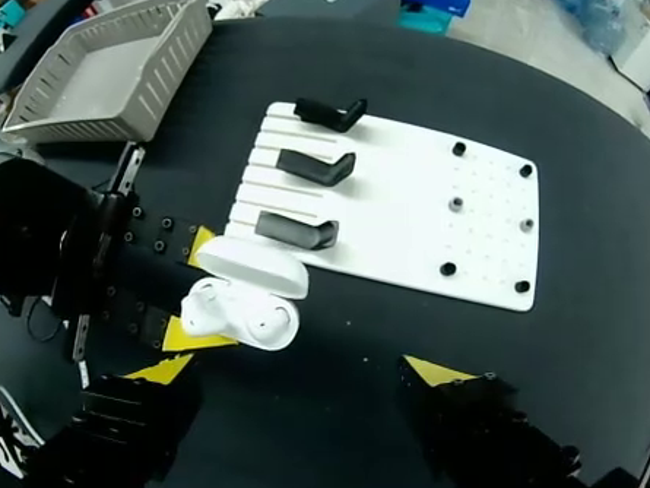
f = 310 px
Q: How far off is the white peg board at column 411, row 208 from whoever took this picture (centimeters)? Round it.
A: 27 centimeters
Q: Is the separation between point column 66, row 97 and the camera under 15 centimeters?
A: no
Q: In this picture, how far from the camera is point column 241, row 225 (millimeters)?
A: 275 millimeters
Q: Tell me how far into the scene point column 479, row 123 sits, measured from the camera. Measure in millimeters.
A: 298 millimeters
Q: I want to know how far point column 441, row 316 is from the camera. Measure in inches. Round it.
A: 10 inches
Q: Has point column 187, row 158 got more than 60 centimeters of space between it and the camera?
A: no
